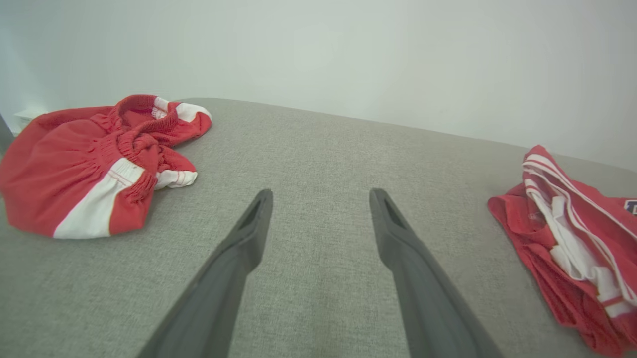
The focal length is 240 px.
What is the depth value of the surface at (x=179, y=254)? Report lengths in inches. Tell me briefly.
Answer:
Somewhere near 7.1in.
Between the surface at (x=179, y=254) and the surface at (x=144, y=23), what's the distance? Report lengths in inches. Tell me briefly.
Answer:
Straight line: 25.6in.
From the camera, how far is the surface at (x=142, y=89)? Report lengths in inches. Tell me briefly.
Answer:
Depth: 24.9in.
Compared with the surface at (x=144, y=23), is the surface at (x=353, y=145) farther from the camera?
Answer:
nope
Is the surface at (x=142, y=234) farther from the camera than the surface at (x=233, y=161), or is it the other way around? Tell me briefly.
Answer:
Farther: the surface at (x=233, y=161)
What's the as-the-crow-flies distance from the surface at (x=142, y=89) to the surface at (x=233, y=161)? Report lengths in inches. Tell me briefly.
Answer:
It's about 22.8in.
